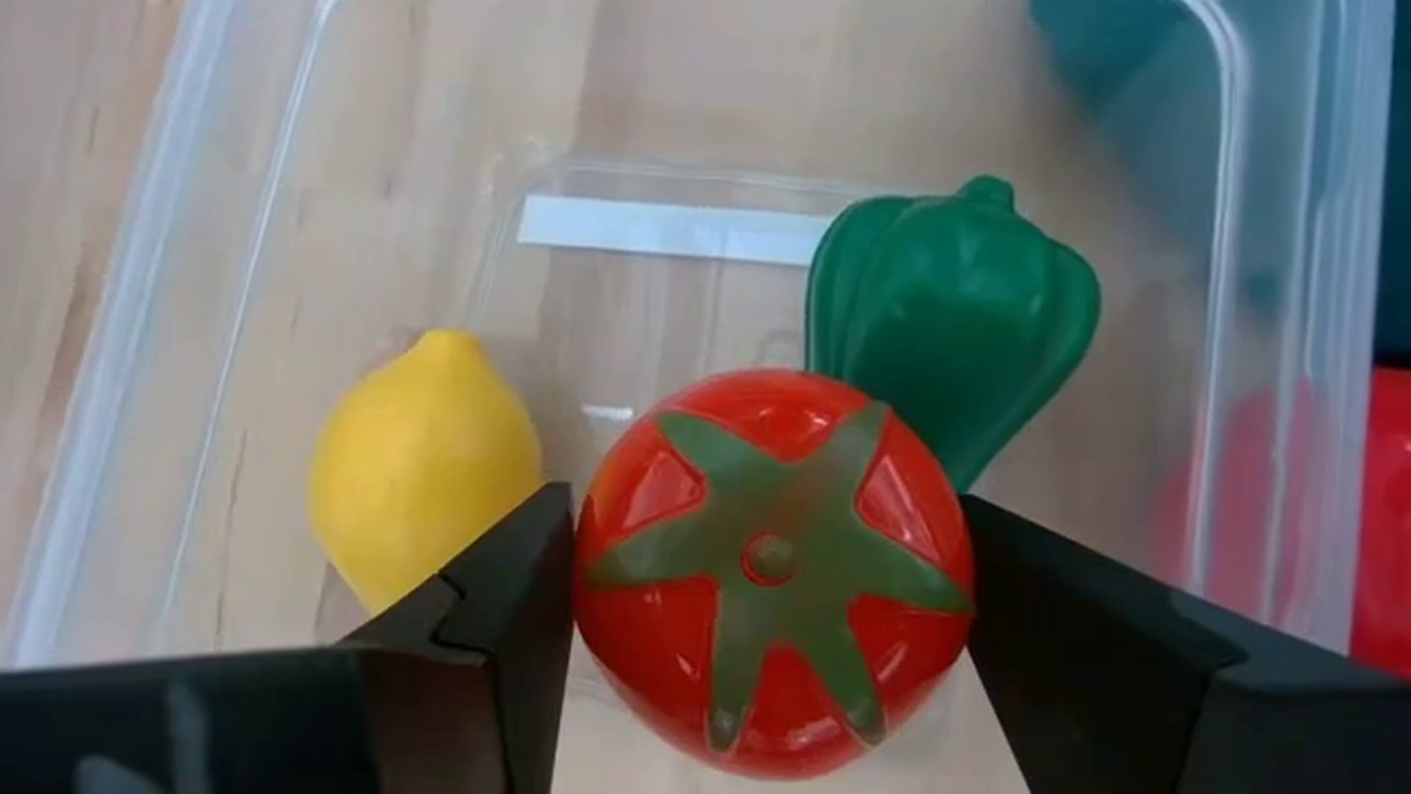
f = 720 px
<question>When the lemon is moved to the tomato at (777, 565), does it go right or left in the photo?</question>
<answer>right</answer>
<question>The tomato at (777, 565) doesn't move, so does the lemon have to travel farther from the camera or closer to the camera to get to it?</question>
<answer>closer</answer>
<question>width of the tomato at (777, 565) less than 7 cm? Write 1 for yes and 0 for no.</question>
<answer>1</answer>
